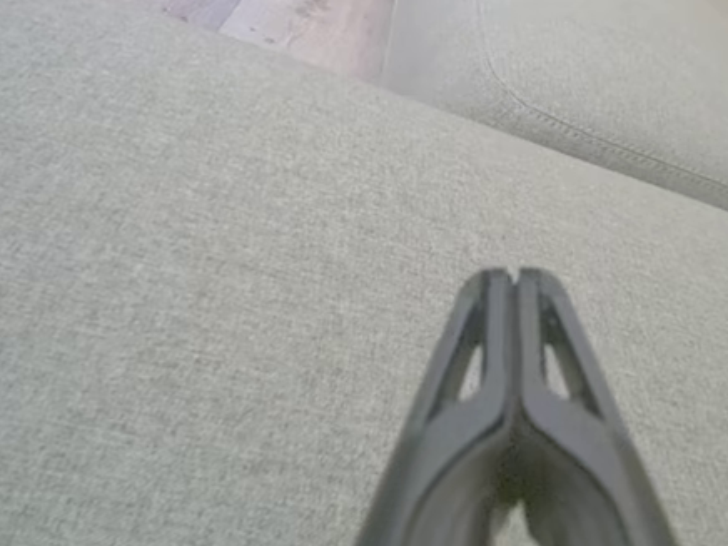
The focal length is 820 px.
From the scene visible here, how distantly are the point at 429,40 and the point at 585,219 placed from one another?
50.5 centimetres

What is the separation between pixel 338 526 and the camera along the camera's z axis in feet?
0.623

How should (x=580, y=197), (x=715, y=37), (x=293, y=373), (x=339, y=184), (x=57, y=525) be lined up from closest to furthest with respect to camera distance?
(x=57, y=525) → (x=293, y=373) → (x=339, y=184) → (x=580, y=197) → (x=715, y=37)

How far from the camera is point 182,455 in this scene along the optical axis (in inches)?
7.60

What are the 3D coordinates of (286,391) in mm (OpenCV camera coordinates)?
(-19, 30, 216)

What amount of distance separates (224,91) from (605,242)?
0.170 metres

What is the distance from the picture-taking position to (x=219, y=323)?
0.227 meters

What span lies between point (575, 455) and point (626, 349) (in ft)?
0.698

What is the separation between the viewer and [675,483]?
0.229 m

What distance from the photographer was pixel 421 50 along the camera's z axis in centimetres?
81.3

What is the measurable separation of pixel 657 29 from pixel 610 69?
182 millimetres

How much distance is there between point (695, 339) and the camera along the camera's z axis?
293 millimetres

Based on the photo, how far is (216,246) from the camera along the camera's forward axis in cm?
25.4

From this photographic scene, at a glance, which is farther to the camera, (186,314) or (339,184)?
(339,184)

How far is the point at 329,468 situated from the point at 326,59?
1247mm

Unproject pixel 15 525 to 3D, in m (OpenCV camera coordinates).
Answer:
(-0.066, 0.048, 0.171)

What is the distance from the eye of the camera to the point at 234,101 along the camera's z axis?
33.7 cm

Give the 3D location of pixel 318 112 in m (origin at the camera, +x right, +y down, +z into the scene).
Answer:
(-0.019, -0.069, 0.357)

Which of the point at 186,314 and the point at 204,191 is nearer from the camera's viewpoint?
the point at 186,314

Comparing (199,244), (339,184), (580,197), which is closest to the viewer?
(199,244)

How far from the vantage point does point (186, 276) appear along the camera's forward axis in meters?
0.238

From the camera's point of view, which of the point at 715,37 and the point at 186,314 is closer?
the point at 186,314

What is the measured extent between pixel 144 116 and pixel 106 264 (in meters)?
0.089
